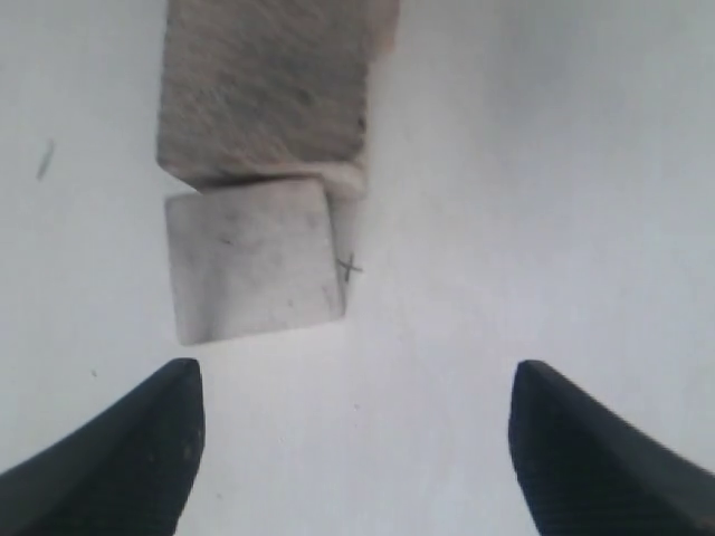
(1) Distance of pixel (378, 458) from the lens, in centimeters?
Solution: 16.6 cm
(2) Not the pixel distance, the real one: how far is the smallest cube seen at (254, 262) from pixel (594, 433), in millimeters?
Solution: 82 mm
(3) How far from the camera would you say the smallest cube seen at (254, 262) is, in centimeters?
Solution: 13.5 cm
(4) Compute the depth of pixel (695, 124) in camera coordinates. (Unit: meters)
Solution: 0.175 m
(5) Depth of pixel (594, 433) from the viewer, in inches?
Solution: 3.4 in
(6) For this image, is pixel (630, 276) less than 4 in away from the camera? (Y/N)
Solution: N
